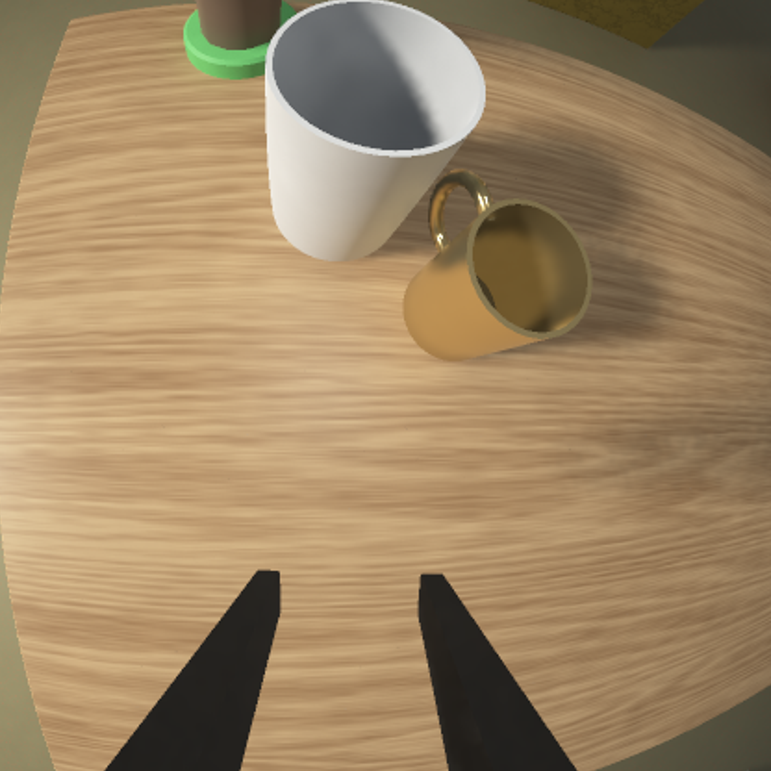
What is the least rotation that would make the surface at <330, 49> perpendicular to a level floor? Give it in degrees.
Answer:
0 degrees
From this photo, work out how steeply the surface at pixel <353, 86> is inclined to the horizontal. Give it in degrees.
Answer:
89 degrees
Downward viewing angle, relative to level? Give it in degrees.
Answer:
77 degrees
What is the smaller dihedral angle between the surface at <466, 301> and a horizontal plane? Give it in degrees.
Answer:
90 degrees
